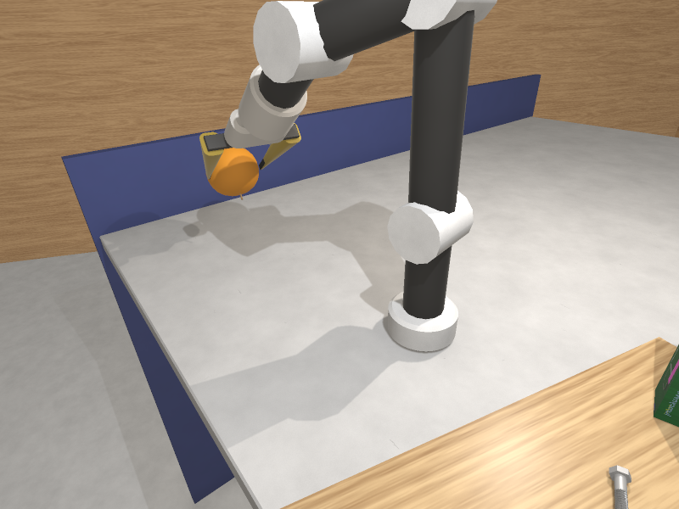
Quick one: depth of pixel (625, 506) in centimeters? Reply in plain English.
Looking through the camera, pixel (625, 506) is about 27.9 cm away.
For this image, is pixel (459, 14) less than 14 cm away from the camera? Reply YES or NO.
NO
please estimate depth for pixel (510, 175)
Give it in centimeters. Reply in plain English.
Looking through the camera, pixel (510, 175) is about 91.4 cm away.
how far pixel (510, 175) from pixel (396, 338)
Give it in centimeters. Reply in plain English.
Pixel (510, 175) and pixel (396, 338) are 64.1 cm apart.
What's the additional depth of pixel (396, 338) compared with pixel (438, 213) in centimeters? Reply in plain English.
Along the optical axis, pixel (396, 338) is offset behind pixel (438, 213) by 7.8 cm.
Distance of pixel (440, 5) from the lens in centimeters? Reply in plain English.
Pixel (440, 5) is at a depth of 27.7 cm.
